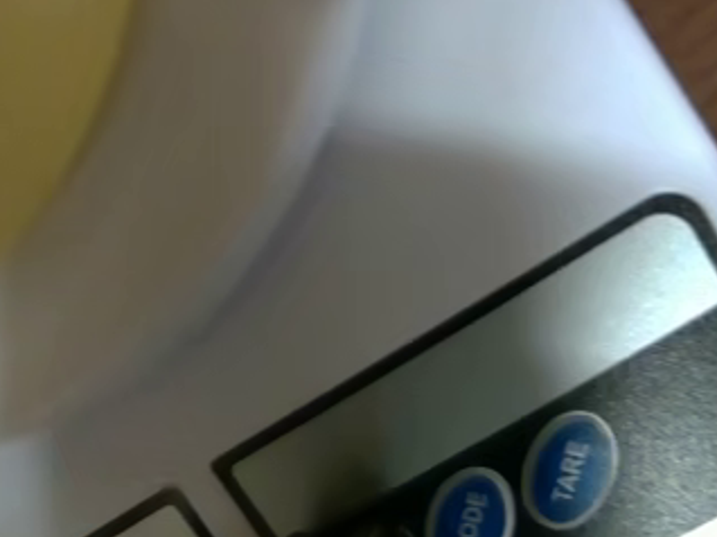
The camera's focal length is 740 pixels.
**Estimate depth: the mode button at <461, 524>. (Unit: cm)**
9.2

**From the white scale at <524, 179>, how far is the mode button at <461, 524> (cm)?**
4.3

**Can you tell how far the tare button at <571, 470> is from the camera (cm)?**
9.0

